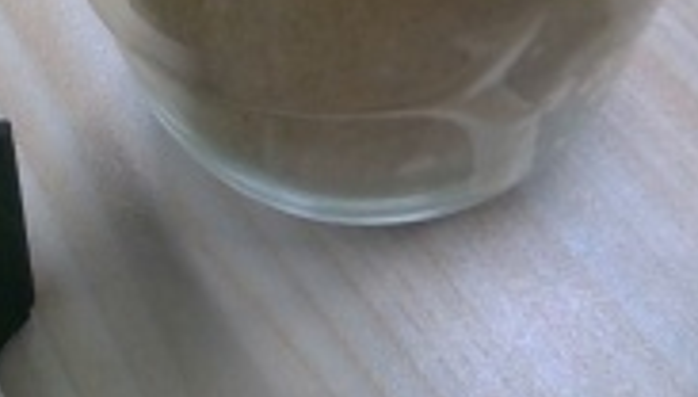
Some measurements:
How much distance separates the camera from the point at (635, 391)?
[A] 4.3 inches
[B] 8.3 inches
[A] 4.3 inches
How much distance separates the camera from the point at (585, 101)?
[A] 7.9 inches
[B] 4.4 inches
[B] 4.4 inches
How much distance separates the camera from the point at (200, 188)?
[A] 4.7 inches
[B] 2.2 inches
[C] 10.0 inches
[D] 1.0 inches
[A] 4.7 inches
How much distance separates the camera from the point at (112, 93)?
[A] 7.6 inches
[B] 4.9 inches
[B] 4.9 inches
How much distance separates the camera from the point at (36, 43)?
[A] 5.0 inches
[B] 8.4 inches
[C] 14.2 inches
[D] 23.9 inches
[A] 5.0 inches
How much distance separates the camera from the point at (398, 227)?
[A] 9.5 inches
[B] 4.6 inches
[B] 4.6 inches
